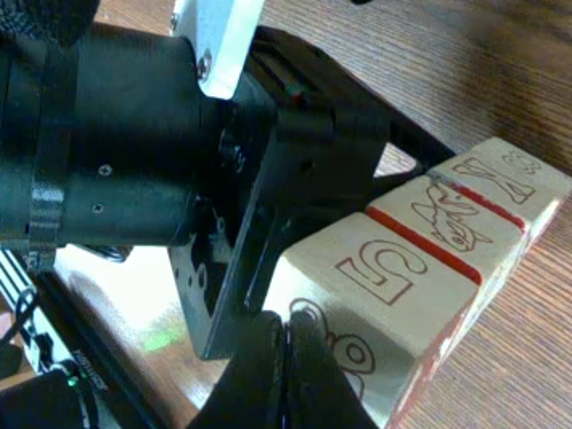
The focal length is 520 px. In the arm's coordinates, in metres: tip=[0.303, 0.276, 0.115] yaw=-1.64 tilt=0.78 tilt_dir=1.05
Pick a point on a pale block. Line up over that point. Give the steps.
Pale block: at (388, 299)
Going straight down, the gripper lands at: (520, 213)
Offset right in the image ≈ 0.014 m (as if seen from straight overhead; perspective puts the point's pixel left of the landing spot)
Offset up in the image ≈ 0.008 m (as if seen from straight overhead; perspective puts the point's pixel below the landing spot)
Image right, in the arm's axes = (cos(yaw), sin(yaw)) = (cos(-1.64), sin(-1.64)) = (-0.069, -0.998)
Image up, in the arm's axes = (-sin(yaw), cos(yaw)) = (0.998, -0.069)
Move = offset right * image right + offset up * image up = 0.014 * (-0.069, -0.998) + 0.008 * (0.998, -0.069) = (0.007, -0.015) m
Goal = tip + move = (0.303, 0.276) + (0.007, -0.015) = (0.310, 0.261) m
Distance to move = sqrt(0.007^2 + (-0.015)^2) = 0.017 m
Already lined up (within 0.02 m)? 0.017 < 0.02, so yes
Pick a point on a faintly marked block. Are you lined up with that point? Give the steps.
Faintly marked block: at (505, 179)
Going straight down, the gripper lands at: (520, 213)
Offset right in the image ≈ 0.007 m (as if seen from straight overhead; perspective puts the point's pixel left of the landing spot)
Offset up in the image ≈ 0.019 m
Image right, in the arm's axes = (cos(yaw), sin(yaw)) = (cos(-1.64), sin(-1.64)) = (-0.069, -0.998)
Image up, in the arm's axes = (-sin(yaw), cos(yaw)) = (0.998, -0.069)
Move = offset right * image right + offset up * image up = 0.007 * (-0.069, -0.998) + 0.019 * (0.998, -0.069) = (0.018, -0.008) m
Goal = tip + move = (0.303, 0.276) + (0.018, -0.008) = (0.321, 0.268) m
Distance to move = sqrt(0.018^2 + (-0.008)^2) = 0.01970 m
Lined up (within 0.02 m)? 0.01970 < 0.02, so yes
